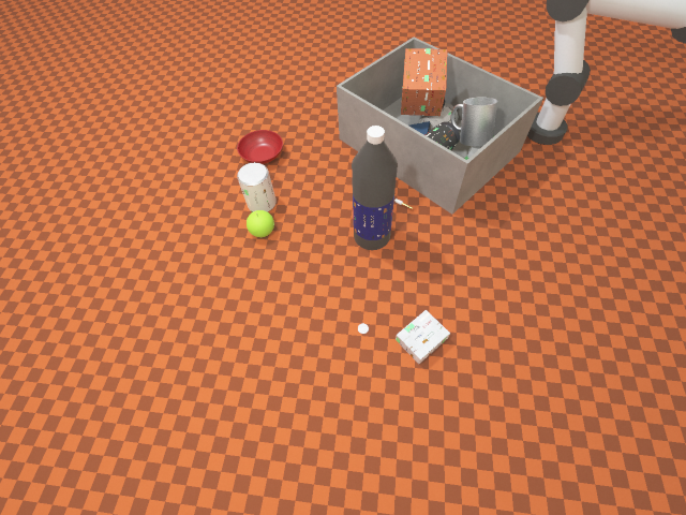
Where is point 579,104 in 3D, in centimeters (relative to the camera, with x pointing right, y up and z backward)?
(70.3, 45.4, -119.9)

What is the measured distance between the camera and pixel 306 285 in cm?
90.3

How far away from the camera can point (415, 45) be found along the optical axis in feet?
3.70

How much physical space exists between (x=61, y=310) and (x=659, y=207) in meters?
1.42

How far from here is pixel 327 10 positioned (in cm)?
155.4

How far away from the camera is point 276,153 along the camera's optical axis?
1.12 meters

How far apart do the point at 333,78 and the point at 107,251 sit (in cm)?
85.4

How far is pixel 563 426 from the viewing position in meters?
0.73

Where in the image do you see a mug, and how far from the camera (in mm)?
(476, 120), 943 mm

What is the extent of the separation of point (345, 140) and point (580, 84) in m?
0.59

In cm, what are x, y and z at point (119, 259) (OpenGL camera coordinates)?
(-53.3, -0.4, -96.3)

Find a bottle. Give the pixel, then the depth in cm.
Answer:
[373,191], 77.7 cm

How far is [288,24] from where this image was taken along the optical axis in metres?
1.51

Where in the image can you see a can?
[256,187]

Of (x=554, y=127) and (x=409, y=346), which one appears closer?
(x=409, y=346)

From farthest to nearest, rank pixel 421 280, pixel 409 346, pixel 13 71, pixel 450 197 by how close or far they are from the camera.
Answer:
pixel 13 71 → pixel 450 197 → pixel 421 280 → pixel 409 346

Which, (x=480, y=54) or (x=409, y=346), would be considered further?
(x=480, y=54)

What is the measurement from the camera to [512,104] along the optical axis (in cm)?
102.1

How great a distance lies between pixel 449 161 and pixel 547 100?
0.39 m

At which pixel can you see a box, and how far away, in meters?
[422, 336], 0.798 meters

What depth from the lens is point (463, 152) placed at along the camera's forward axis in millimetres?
1105
